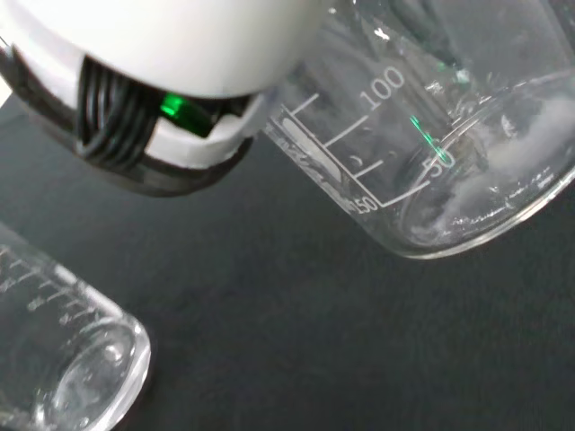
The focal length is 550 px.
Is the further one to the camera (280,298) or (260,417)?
(280,298)

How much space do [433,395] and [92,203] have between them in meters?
0.285

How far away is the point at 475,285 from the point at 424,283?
0.062 ft

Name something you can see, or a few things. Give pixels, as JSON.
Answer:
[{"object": "held beaker", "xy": [448, 135]}]

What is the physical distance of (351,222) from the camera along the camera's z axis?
24.7 cm

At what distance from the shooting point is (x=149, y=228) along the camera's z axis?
32.9 cm

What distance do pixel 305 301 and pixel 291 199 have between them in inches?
2.56

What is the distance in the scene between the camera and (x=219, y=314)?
0.829ft

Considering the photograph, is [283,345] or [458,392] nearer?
[458,392]

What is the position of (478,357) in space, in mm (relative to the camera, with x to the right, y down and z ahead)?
(61, 46, 180)

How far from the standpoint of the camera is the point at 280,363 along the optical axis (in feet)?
0.717

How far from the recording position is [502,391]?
0.169m

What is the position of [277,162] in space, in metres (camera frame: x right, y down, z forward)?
(-0.007, -0.030, 0.306)

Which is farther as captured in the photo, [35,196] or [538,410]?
[35,196]

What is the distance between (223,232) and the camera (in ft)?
0.953

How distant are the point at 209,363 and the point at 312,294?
5.4 cm

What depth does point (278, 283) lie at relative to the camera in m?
0.247

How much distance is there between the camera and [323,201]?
0.265 m
